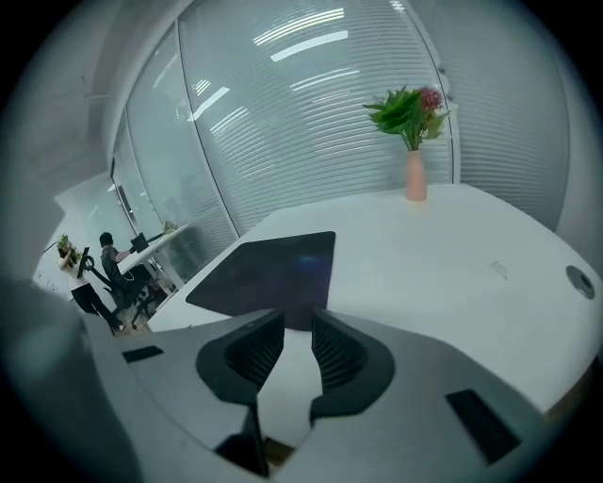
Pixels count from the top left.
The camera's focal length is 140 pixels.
Input: Is the distance from the camera to the point at 328,352 greater than the distance to the desk mat seen at 273,270? (yes/no)
Output: No.
Input: How far does the point at 299,139 lie from the point of view of this shot?
Output: 51.0 cm.
Input: does the point at 306,189 sit closer to the lens than the point at 209,311 does
(yes/no)
Output: No.
Input: Measure how far the desk mat seen at 273,270 and the point at 299,139 are from each other.
Output: 52.9 cm.
Input: Estimate the extra distance from the camera to the point at 271,181 compared with the point at 266,271.
Output: 39.0 cm.
Input: What's the z-distance of the point at 291,325 from the camera?
Output: 14.5 cm.
